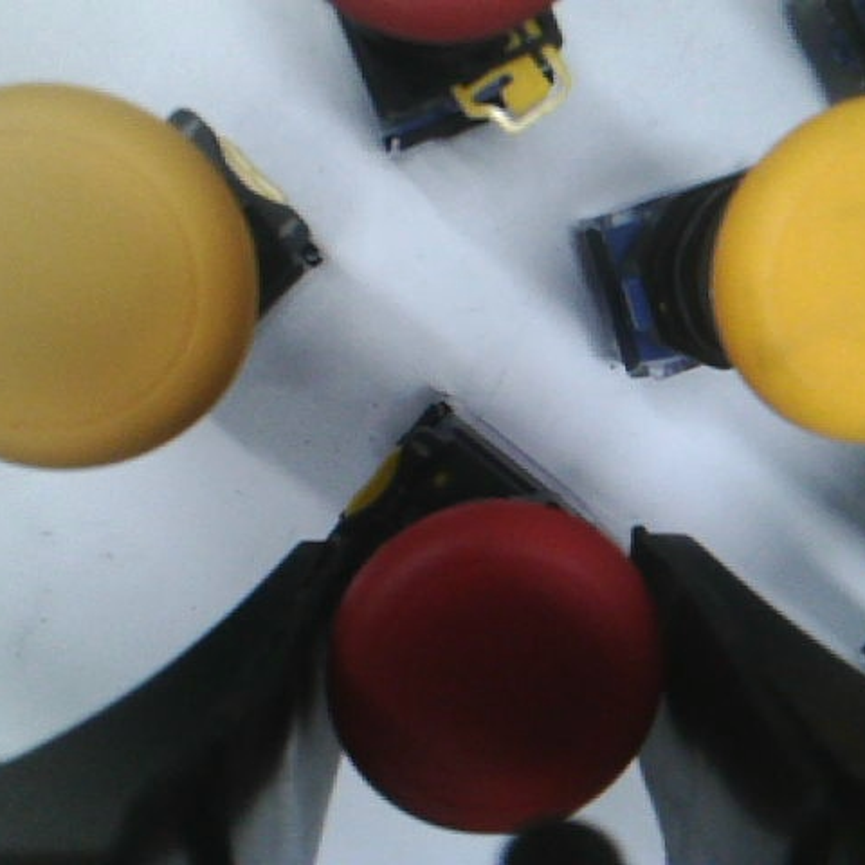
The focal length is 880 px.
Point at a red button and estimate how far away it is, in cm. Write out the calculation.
Location: (494, 665)
Endpoints: (330, 666), (660, 666)
Size in the image = 660 - 330 = 330 px
True size: about 3.7 cm
Depth = focal length * true size / size in the image = 880 * 3.7 / 330 = 9.9 cm
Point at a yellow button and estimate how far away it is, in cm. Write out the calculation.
Location: (81, 260)
Endpoints: (82, 89), (82, 464)
Size in the image = 464 - 89 = 375 px
True size: about 3.7 cm
Depth = focal length * true size / size in the image = 880 * 3.7 / 375 = 8.7 cm
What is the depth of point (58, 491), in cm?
16.3
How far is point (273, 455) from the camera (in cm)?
16.7
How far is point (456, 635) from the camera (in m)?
0.097
